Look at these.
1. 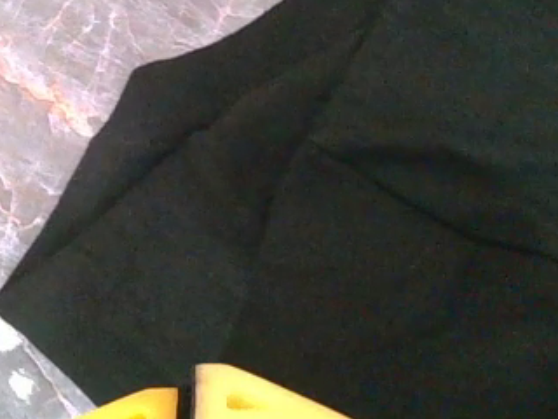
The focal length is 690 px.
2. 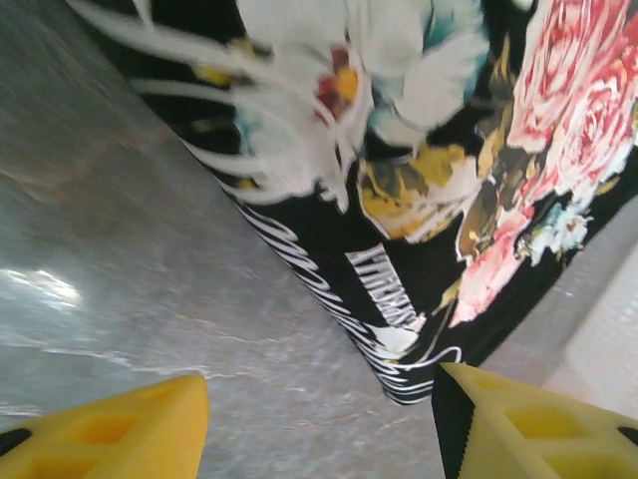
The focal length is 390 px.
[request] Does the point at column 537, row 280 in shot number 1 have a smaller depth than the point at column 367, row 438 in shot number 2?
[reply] yes
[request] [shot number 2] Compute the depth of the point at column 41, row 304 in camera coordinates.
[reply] 11 centimeters
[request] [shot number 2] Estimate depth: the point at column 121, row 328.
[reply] 12 centimeters
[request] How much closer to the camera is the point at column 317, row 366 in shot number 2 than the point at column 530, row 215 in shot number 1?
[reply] 4 centimeters
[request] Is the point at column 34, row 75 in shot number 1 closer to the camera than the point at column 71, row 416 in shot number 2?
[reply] no
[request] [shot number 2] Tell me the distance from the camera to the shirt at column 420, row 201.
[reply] 11 centimeters
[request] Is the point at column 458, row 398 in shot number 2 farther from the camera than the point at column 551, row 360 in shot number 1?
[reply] no
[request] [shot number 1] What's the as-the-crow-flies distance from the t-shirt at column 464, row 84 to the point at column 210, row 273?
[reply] 10 centimeters
